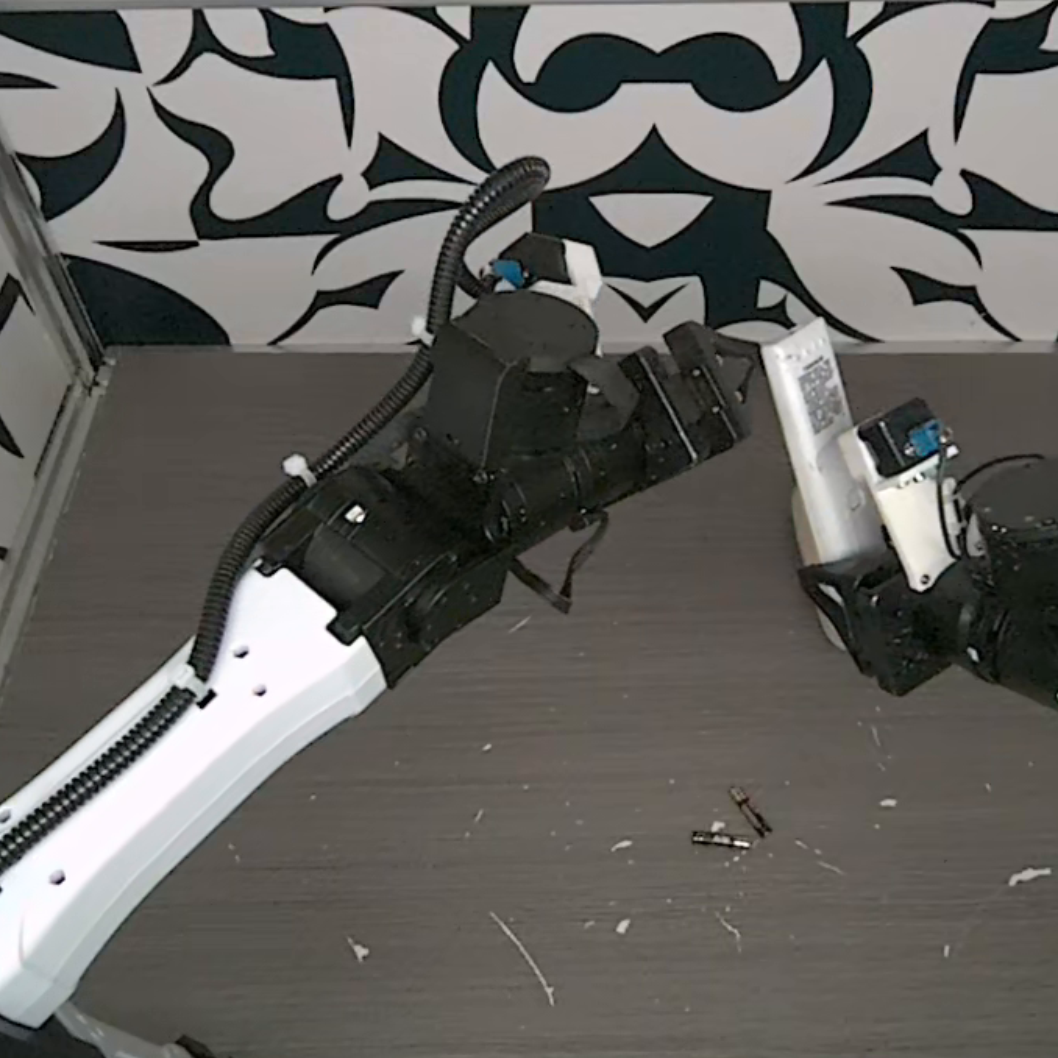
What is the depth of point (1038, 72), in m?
1.034
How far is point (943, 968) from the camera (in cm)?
84.5
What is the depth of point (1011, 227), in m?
1.171
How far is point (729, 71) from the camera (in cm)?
104.0
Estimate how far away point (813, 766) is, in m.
0.942
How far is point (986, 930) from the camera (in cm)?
86.3
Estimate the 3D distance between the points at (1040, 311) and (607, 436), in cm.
82.1
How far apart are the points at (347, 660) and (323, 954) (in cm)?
48.6
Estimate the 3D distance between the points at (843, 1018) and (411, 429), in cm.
56.3
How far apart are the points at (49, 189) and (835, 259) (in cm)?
76.9
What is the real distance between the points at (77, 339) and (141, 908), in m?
0.912
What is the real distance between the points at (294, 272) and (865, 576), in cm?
77.4
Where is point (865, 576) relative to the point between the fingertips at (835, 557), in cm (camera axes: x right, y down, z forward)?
-0.3, 0.3, -9.1
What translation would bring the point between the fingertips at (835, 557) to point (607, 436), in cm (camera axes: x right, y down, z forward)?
-13.9, -7.0, -12.9
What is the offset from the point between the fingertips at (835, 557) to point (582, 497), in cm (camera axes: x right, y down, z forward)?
-15.1, -4.0, -14.3
